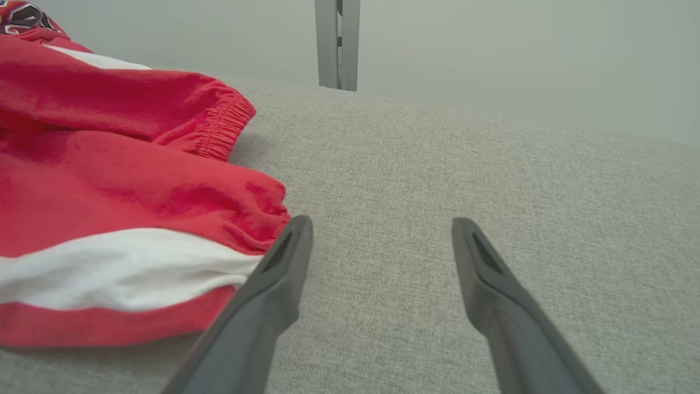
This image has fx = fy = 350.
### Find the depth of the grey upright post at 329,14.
61.7 centimetres

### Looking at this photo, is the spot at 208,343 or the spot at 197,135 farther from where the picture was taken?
The spot at 197,135

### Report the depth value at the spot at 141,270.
12.4 centimetres

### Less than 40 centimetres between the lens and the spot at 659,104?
No

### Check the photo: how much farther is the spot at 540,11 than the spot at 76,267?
40.6 centimetres

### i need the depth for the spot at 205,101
23.7 centimetres

